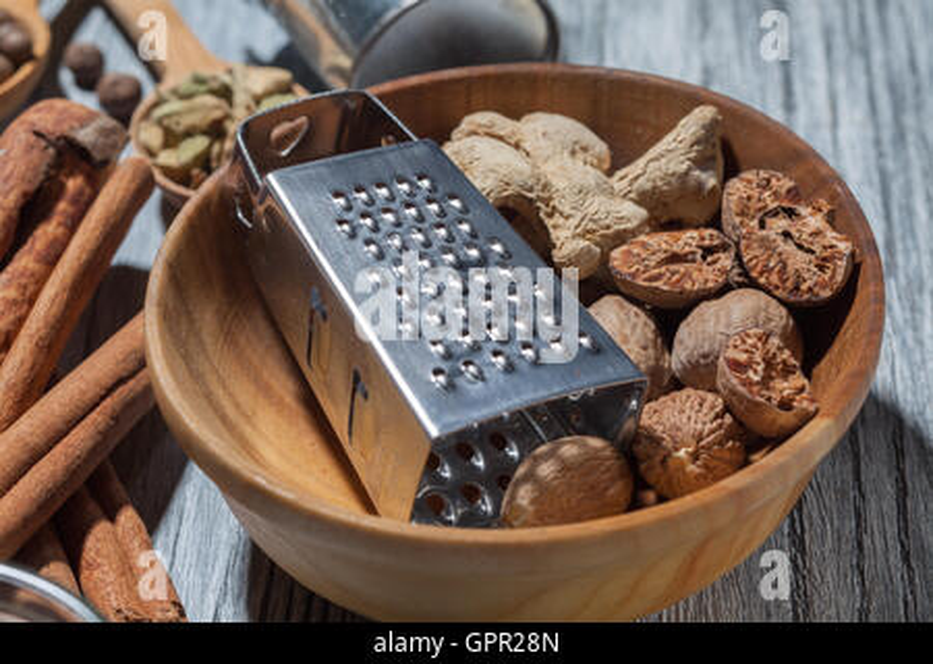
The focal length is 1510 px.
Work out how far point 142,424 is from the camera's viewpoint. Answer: 33.6 cm
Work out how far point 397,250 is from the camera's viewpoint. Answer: 29.3 cm
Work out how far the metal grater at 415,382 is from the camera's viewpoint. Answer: 26.9 cm
